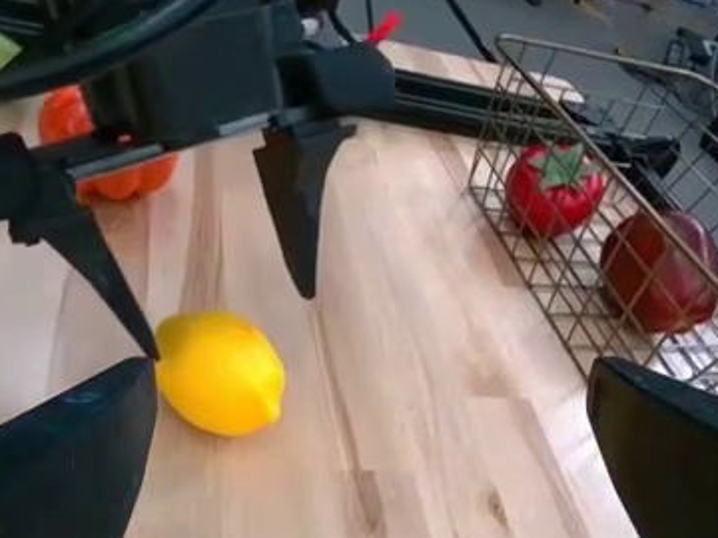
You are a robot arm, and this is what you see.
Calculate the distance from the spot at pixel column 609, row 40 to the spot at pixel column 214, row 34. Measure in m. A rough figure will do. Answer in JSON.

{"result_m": 4.21}

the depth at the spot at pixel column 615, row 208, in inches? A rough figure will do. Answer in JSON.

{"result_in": 24}

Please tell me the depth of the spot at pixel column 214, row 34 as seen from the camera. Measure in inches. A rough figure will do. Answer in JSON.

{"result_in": 8}

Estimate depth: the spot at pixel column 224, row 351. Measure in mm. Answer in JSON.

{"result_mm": 281}

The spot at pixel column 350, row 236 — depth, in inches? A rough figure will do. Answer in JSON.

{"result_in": 18}

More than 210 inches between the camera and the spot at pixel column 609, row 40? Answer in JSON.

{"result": false}

